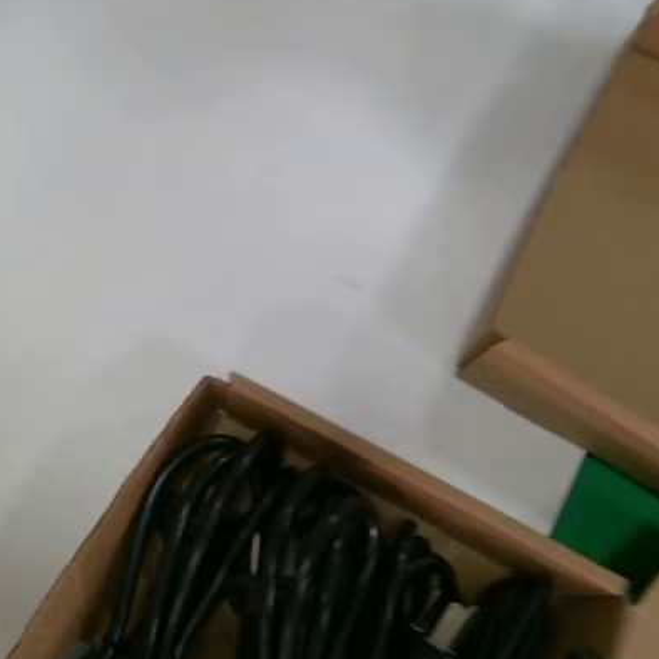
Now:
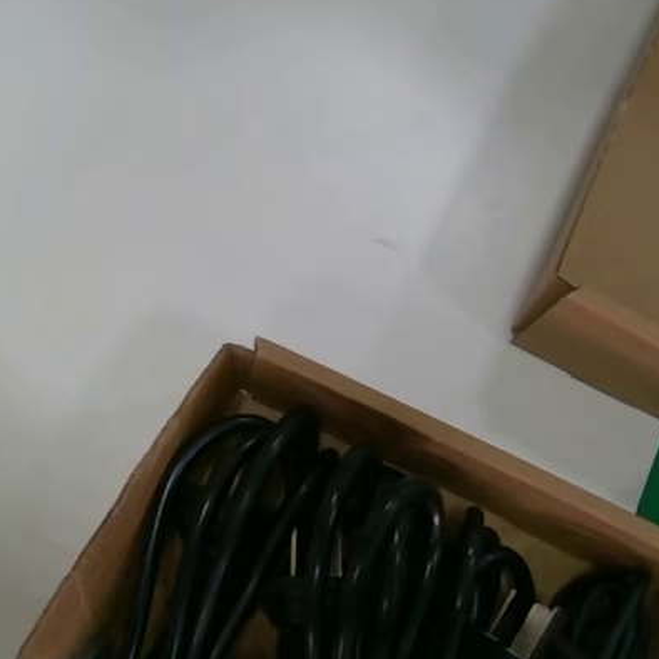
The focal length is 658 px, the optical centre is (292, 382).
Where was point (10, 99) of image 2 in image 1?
[22, 138]
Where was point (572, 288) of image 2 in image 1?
[503, 338]
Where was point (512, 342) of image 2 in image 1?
[457, 375]
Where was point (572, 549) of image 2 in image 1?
[495, 556]
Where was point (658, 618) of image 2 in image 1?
[560, 617]
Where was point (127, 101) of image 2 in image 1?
[127, 144]
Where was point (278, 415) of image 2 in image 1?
[250, 434]
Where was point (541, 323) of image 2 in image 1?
[478, 363]
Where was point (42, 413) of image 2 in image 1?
[44, 424]
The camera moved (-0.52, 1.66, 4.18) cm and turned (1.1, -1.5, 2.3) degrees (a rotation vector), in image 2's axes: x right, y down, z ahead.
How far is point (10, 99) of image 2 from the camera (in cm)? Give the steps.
Same point in image 1: (22, 138)
Lens distortion: small
Without the rotation = (22, 138) rotated by (-1.1, 1.5, -2.3) degrees = (35, 165)
Parallax in y = 165 − 99 = 66 px
Pixels from centre = 165 − 382 = -217 px
Depth = (focal length × move down − pixels from centre × move ahead) / parallax = (658 × 1.66 − (-217) × 4.18) / 66 = (1092.28 − (-907.06)) / 66 = 1999.34 / 66 = 30.3 cm
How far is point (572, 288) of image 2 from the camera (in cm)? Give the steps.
Same point in image 1: (503, 338)
Lens distortion: small
Without the rotation = (503, 338) rotated by (-1.1, 1.5, -2.3) degrees = (520, 342)
Parallax in y = 342 − 288 = 54 px
Pixels from centre = 342 − 382 = -40 px
Depth = (focal length × move down − pixels from centre × move ahead) / parallax = (658 × 1.66 − (-40) × 4.18) / 54 = (1092.28 − (-167.2)) / 54 = 1259.48 / 54 = 23.3 cm
